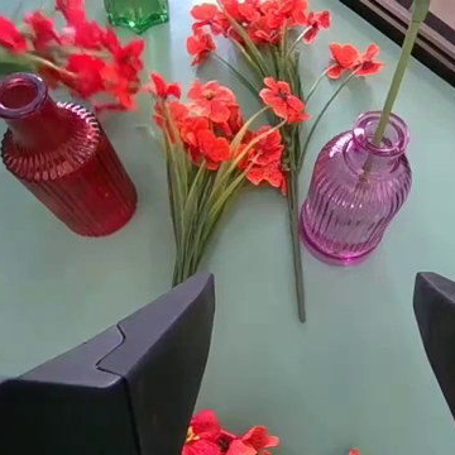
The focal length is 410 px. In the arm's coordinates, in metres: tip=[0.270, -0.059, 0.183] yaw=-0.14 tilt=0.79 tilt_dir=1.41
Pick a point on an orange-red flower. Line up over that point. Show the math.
Orange-red flower: at (286, 105)
Spot straight below the gripper: (295, 368)
Offset right in the picture ≈ -0.008 m
Offset up in the picture ≈ 0.194 m
Picture right, in the arm's axes = (cos(yaw), sin(yaw)) = (cos(-0.14), sin(-0.14)) = (0.990, -0.140)
Picture up, in the arm's axes = (-sin(yaw), cos(yaw)) = (0.140, 0.990)
Move = offset right × picture right + offset up × picture up = -0.008 × (0.990, -0.140) + 0.194 × (0.140, 0.990) = (0.019, 0.193) m
Target = tip + move = (0.270, -0.059) + (0.019, 0.193) = (0.289, 0.134) m
Distance to move = √(0.019² + 0.193²) = 0.194 m
Lined up before the move (within 0.02 m)? 0.194 ≥ 0.02, so no
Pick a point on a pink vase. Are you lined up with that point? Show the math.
Pink vase: at (362, 172)
Spot straight below the gripper: (295, 368)
Offset right in the picture ≈ 0.034 m
Offset up in the picture ≈ 0.098 m
Picture right, in the arm's axes = (cos(yaw), sin(yaw)) = (cos(-0.14), sin(-0.14)) = (0.990, -0.140)
Picture up, in the arm's axes = (-sin(yaw), cos(yaw)) = (0.140, 0.990)
Move = offset right × picture right + offset up × picture up = 0.034 × (0.990, -0.140) + 0.098 × (0.140, 0.990) = (0.047, 0.092) m
Target = tip + move = (0.270, -0.059) + (0.047, 0.092) = (0.317, 0.033) m
Distance to move = √(0.047² + 0.092²) = 0.103 m
Lined up (within 0.02 m)? 0.103 ≥ 0.02, so no
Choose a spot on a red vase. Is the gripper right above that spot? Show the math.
Red vase: at (58, 156)
Spot straight below the gripper: (295, 368)
Offset right in the picture ≈ -0.142 m
Offset up in the picture ≈ 0.108 m
Picture right, in the arm's axes = (cos(yaw), sin(yaw)) = (cos(-0.14), sin(-0.14)) = (0.990, -0.140)
Picture up, in the arm's axes = (-sin(yaw), cos(yaw)) = (0.140, 0.990)
Move = offset right × picture right + offset up × picture up = -0.142 × (0.990, -0.140) + 0.108 × (0.140, 0.990) = (-0.125, 0.127) m
Target = tip + move = (0.270, -0.059) + (-0.125, 0.127) = (0.145, 0.068) m
Distance to move = √((-0.125)² + 0.127²) = 0.178 m
Lined up (within 0.02 m)? 0.178 ≥ 0.02, so no
